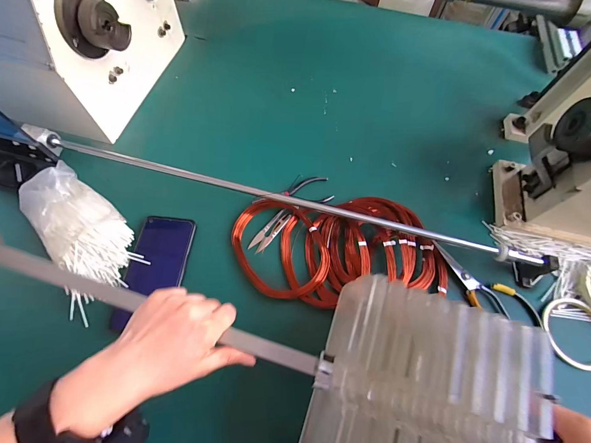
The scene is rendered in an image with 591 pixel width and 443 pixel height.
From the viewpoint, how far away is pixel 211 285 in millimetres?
391

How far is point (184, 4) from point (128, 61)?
0.312m

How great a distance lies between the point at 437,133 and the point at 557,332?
1.238 feet

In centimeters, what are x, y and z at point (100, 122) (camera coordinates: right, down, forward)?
(-31.4, -15.9, 46.5)

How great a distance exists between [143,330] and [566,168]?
21.18 inches

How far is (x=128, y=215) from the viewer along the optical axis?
0.442m

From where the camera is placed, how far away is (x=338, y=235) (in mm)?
431

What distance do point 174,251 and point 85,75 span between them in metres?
0.288

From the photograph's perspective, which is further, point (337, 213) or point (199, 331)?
point (337, 213)

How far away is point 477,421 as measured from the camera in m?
0.248

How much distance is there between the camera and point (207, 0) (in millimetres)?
705

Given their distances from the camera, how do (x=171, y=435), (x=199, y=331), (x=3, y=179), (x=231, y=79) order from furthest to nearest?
(x=231, y=79)
(x=3, y=179)
(x=171, y=435)
(x=199, y=331)

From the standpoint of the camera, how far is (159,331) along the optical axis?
245 millimetres

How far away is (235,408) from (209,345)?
0.233 m

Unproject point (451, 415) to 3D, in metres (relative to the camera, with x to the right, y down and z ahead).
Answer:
(0.134, 0.167, 0.248)

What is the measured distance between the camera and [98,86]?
0.449m

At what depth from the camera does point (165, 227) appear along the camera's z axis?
424 mm

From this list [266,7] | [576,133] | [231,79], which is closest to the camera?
[576,133]

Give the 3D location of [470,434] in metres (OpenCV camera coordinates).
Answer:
(0.147, 0.179, 0.243)

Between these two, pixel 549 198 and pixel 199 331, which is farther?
pixel 549 198

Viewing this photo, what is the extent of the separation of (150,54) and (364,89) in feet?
1.367

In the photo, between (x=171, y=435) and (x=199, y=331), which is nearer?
(x=199, y=331)

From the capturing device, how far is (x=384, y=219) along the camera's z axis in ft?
1.404
